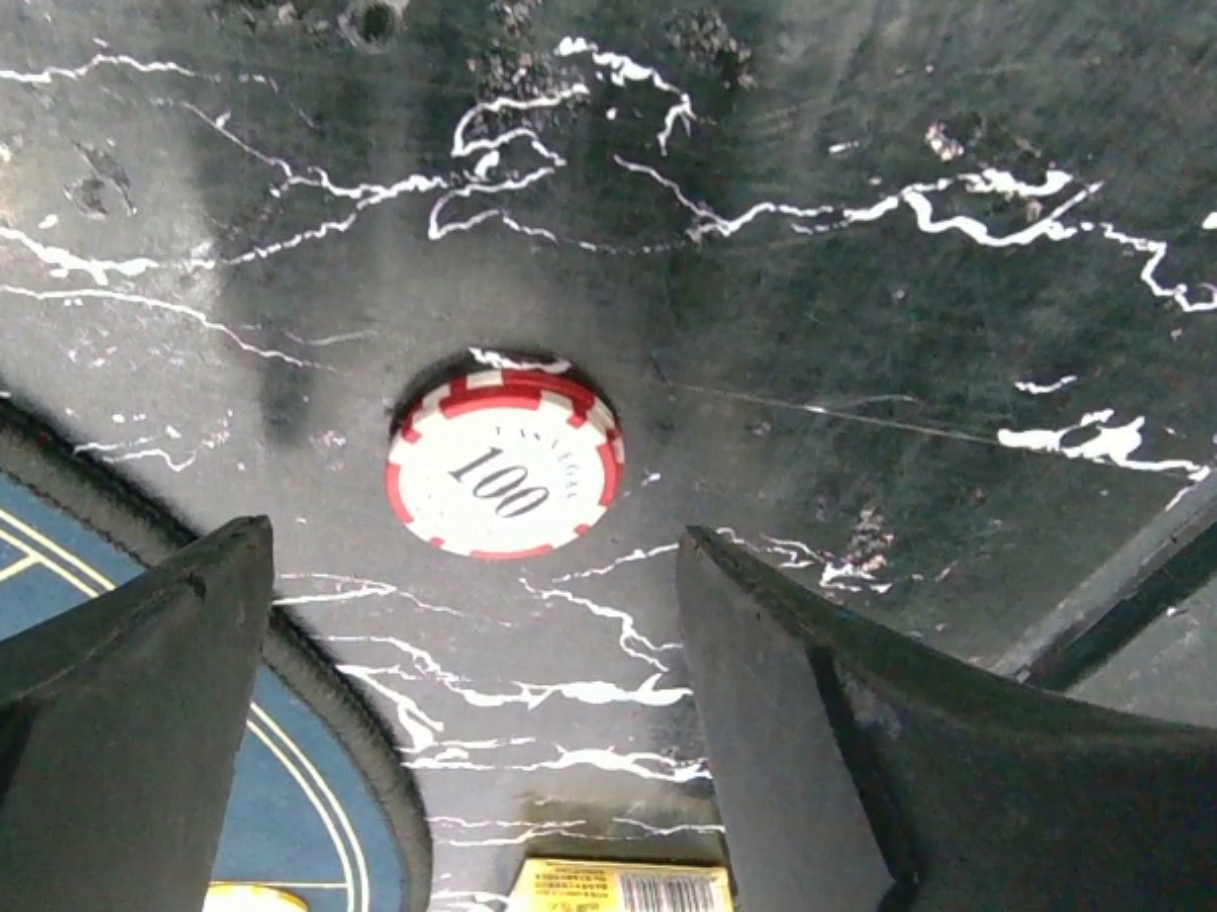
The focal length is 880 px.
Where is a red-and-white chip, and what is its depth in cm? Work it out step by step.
Position in the image: (508, 447)
Endpoints: (389, 465), (621, 465)
Apparent span = 621 - 389 = 232 px
Real span ~ 3.9 cm
Depth = focal length * real span / apparent span = 880 * 3.9 / 232 = 14.8 cm
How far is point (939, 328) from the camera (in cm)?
13.8
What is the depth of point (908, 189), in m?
0.121
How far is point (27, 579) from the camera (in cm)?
17.0
